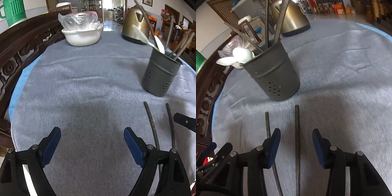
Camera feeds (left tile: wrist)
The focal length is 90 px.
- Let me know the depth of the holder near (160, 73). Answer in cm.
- 15.7 centimetres.
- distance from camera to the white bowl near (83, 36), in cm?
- 30.1 centimetres.
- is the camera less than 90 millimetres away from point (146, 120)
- Nope.
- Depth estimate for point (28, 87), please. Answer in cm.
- 21.7 centimetres.
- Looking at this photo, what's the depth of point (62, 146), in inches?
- 5.5 inches.
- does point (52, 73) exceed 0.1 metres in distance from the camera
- Yep.
